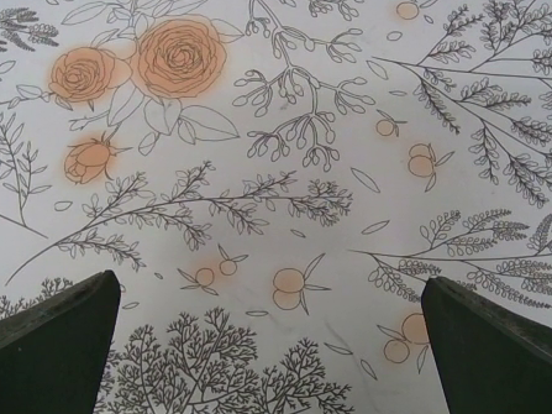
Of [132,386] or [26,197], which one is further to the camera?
[26,197]

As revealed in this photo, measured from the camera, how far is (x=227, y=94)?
0.20 meters

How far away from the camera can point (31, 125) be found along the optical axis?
0.20 m

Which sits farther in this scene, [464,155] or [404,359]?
[464,155]

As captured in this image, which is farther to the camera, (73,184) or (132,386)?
(73,184)

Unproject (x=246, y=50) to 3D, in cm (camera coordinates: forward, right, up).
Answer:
(20.4, -1.2, 6.5)

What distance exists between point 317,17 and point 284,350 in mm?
136

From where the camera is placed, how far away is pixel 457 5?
20.5 centimetres

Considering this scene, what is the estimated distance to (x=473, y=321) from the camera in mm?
111

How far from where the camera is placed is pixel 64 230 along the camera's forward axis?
184 millimetres

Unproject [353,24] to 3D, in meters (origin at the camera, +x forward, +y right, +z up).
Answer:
(0.205, 0.032, 0.076)

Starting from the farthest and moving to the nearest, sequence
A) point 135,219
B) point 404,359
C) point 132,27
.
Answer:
point 132,27 > point 135,219 > point 404,359

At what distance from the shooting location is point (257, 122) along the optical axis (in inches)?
7.60

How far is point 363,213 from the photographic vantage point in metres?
0.18

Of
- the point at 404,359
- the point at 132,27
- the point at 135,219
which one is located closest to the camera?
the point at 404,359

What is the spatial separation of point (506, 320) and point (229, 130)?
124mm

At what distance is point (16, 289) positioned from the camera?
0.18m

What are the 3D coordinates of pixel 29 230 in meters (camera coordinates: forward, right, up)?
(0.184, -0.094, -0.009)

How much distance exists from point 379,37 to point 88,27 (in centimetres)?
12.4

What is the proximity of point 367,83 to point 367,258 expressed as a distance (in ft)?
0.23

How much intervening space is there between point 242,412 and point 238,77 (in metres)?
0.13

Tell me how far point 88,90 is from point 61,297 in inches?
4.39

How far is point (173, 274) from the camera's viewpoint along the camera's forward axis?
0.18 metres
